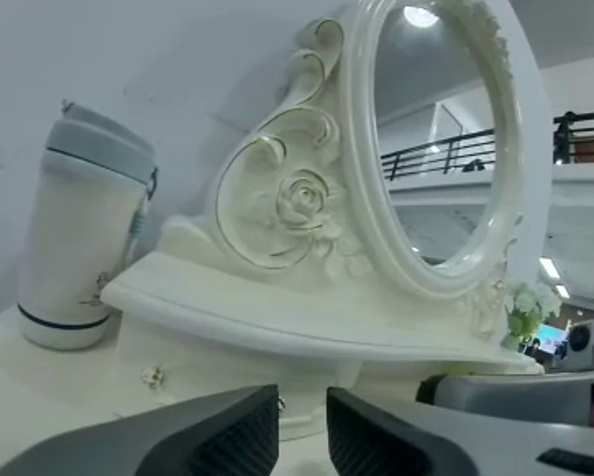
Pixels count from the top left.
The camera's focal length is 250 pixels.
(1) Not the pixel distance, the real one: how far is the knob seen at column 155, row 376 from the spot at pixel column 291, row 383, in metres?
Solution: About 0.08m.
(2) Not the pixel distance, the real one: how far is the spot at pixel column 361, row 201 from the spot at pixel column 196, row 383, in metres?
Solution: About 0.25m.
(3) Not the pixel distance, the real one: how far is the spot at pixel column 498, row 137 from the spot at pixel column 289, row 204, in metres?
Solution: About 0.63m.
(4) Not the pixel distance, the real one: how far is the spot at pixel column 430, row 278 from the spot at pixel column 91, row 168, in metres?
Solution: About 0.42m.
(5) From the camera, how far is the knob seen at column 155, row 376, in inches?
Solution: About 4in.
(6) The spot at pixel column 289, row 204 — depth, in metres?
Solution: About 0.24m.
